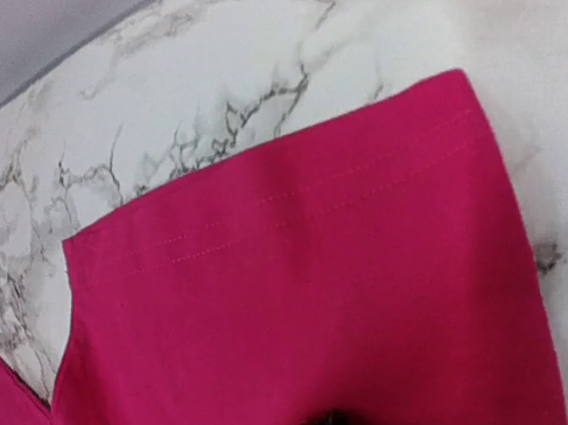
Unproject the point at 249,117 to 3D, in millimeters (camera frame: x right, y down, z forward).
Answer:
(-11, -30, 124)

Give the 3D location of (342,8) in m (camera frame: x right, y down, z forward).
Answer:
(0.017, -0.063, 0.112)

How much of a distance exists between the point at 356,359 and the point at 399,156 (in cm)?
5.1

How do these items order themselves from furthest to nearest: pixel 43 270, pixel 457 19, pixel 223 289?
1. pixel 43 270
2. pixel 223 289
3. pixel 457 19

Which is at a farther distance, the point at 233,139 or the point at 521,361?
the point at 233,139

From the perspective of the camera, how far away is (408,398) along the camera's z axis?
0.276 ft

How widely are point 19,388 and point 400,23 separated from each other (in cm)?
26.7

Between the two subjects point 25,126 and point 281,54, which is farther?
point 25,126

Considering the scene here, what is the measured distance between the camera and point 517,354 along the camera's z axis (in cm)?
7.3

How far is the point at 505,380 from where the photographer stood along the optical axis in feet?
0.241

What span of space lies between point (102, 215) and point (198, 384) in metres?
0.084

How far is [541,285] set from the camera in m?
0.074

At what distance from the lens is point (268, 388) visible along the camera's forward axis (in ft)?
0.342

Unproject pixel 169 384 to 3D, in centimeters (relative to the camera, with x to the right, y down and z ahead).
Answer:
(-3.9, 5.8, 12.4)

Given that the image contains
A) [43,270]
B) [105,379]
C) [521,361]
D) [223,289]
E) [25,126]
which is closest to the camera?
[521,361]

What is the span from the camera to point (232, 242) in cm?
11.6

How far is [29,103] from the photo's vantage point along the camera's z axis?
0.235m

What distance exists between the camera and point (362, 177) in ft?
0.322

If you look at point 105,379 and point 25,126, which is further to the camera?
point 25,126

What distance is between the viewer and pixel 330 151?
4.10 inches

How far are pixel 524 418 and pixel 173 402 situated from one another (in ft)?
0.350

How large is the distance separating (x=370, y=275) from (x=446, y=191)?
2.7 centimetres

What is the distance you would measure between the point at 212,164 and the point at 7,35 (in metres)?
0.214
